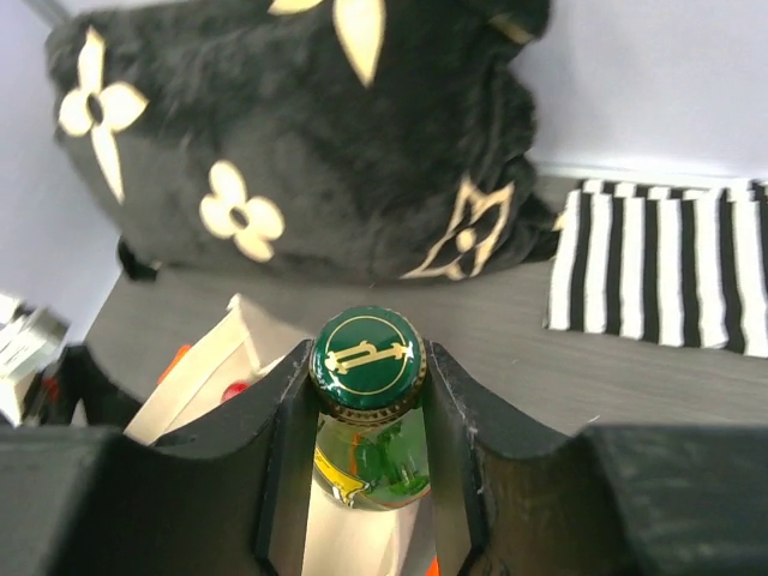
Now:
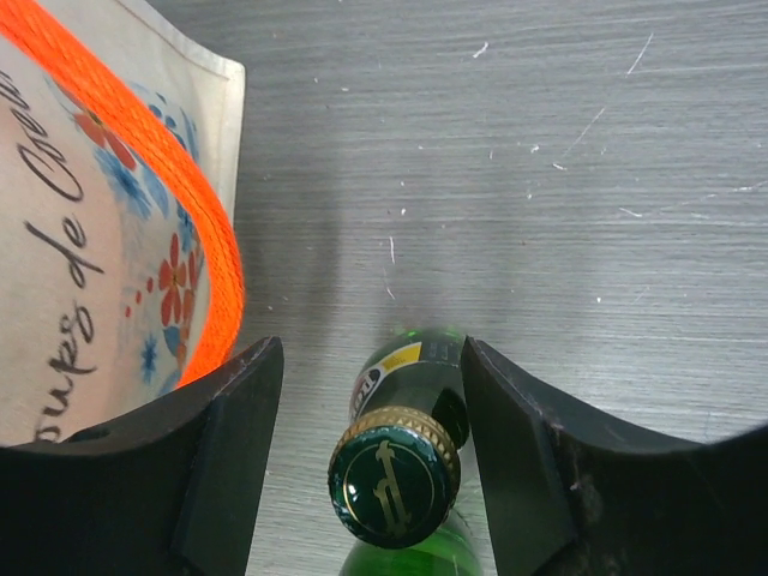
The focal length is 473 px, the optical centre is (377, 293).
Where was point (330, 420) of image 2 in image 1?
out of view
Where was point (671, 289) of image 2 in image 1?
out of view
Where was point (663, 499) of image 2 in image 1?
on the gripper
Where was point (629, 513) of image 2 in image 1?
on the gripper
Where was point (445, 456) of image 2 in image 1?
moved
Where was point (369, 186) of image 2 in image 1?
hidden
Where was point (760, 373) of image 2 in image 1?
out of view
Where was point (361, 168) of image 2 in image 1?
hidden
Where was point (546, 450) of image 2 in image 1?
on the gripper
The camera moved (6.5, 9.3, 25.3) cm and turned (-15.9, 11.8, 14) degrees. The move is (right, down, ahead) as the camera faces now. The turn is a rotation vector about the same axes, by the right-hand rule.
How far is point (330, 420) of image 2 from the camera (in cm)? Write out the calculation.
Same point in image 1: out of view, so can't triangulate
Estimated depth: about 28.7 cm
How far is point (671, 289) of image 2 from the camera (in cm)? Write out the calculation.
Same point in image 1: out of view, so can't triangulate
Estimated depth: about 26.0 cm
